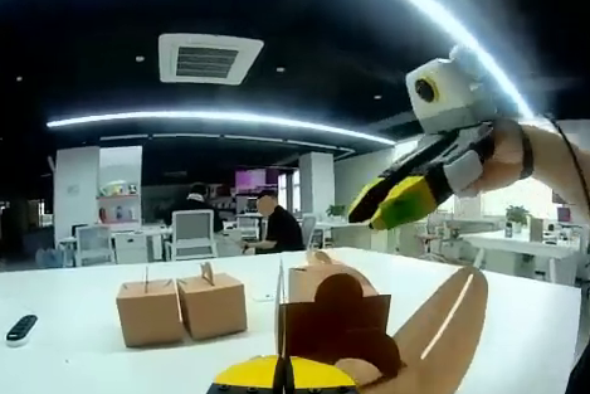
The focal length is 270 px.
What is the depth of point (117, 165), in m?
3.440
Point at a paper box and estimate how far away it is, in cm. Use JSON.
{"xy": [213, 296], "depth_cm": 39.8}
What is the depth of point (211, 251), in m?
2.792
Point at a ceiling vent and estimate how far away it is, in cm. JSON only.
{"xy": [190, 57], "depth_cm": 197.7}
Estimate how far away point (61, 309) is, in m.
0.454
